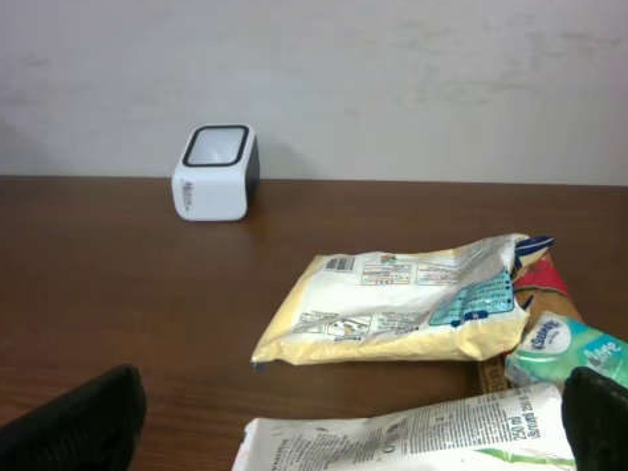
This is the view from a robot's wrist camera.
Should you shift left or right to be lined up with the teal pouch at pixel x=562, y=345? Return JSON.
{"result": "right"}
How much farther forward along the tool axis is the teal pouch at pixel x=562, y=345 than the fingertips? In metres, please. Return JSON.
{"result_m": 0.126}
